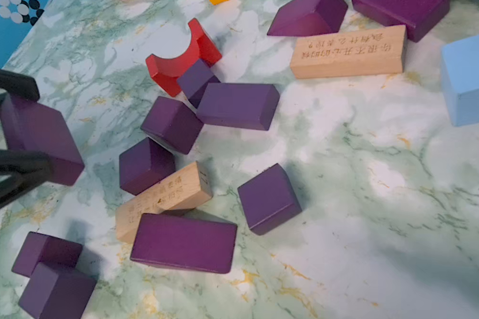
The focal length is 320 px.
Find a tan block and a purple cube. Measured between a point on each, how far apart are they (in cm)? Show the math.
Tan block: at (183, 191), depth ≈ 22.0 cm
Purple cube: at (34, 124), depth ≈ 17.5 cm
Gap across the image ≈ 8.1 cm
Depth gap = 22.0 - 17.5 = 4.5 cm
Distance = √(gap across the image² + depth gap²) = √(8.1² + 4.5²) = 9.3 cm
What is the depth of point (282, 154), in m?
0.216
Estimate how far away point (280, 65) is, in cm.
25.0
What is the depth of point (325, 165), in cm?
19.9
